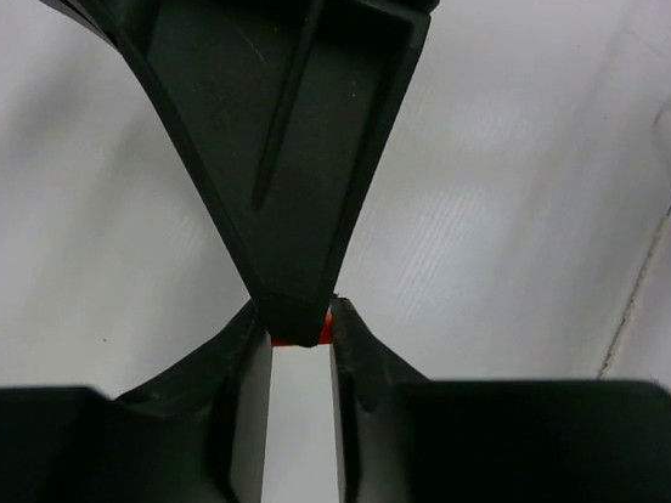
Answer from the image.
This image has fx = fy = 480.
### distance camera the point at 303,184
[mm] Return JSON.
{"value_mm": 111}

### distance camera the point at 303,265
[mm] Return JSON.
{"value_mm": 115}

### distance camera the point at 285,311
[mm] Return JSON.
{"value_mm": 117}

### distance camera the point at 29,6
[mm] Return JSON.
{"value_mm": 274}

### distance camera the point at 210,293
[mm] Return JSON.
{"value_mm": 297}

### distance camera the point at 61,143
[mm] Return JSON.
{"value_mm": 277}

